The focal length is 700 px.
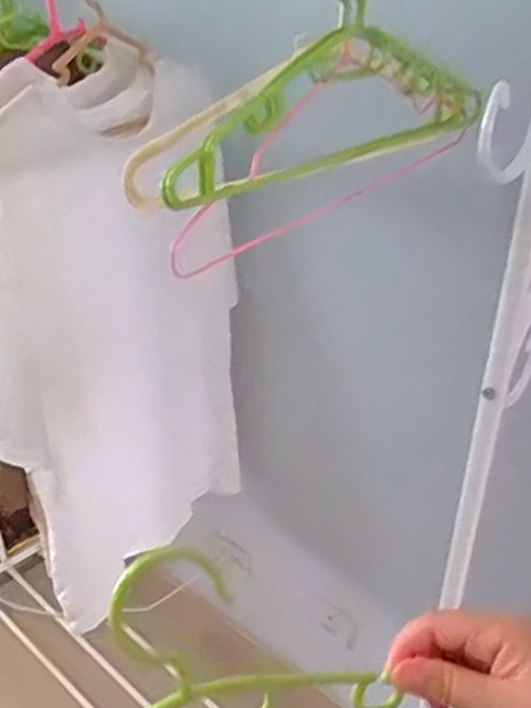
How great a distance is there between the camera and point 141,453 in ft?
3.42

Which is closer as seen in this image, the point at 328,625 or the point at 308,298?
the point at 308,298

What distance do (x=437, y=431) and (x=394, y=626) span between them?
448 millimetres

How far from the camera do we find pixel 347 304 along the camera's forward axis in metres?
1.03

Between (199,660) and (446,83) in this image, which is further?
(199,660)

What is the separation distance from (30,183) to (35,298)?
117 millimetres

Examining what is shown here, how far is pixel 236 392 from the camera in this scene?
48.69 inches

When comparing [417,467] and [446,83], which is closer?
[446,83]

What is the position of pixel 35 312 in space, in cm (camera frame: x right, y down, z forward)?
(-25.0, -4.5, 75.4)

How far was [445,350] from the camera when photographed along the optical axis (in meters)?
0.98

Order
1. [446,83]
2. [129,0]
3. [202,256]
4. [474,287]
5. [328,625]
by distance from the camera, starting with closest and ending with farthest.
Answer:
[446,83] → [474,287] → [129,0] → [202,256] → [328,625]

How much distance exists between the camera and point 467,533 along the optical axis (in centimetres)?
68.7

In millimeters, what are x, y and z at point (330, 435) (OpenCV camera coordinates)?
(110, 141, 1205)

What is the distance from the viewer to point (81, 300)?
809 millimetres

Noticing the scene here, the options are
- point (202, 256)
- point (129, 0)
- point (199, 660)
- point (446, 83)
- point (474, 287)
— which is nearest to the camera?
point (446, 83)

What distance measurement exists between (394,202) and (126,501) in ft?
1.86

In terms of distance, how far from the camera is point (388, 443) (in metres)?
1.16

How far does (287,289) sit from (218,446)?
0.33 m

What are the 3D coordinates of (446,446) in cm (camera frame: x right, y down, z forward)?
(27.4, 14.3, 108.9)

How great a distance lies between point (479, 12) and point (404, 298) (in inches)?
15.12

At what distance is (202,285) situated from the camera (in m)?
1.06

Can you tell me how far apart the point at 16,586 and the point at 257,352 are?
39.05 inches

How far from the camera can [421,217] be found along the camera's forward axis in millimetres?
838
